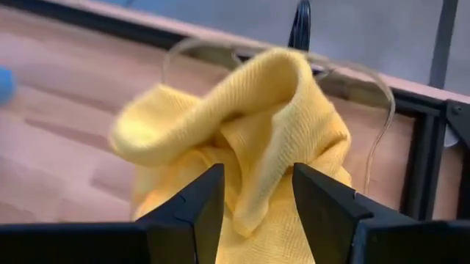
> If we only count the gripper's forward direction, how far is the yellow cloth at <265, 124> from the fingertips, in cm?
3.9
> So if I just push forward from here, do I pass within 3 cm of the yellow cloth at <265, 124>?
Yes.
